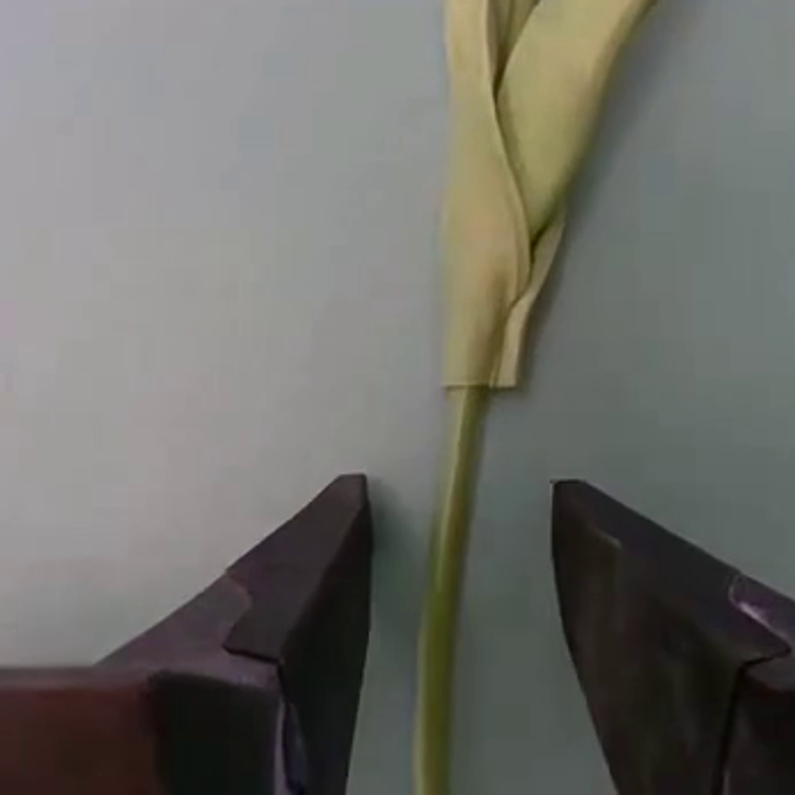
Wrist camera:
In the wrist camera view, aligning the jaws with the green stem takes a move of 0.1 centimetres right and 1.8 centimetres up.
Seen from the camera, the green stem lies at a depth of 10.7 centimetres.
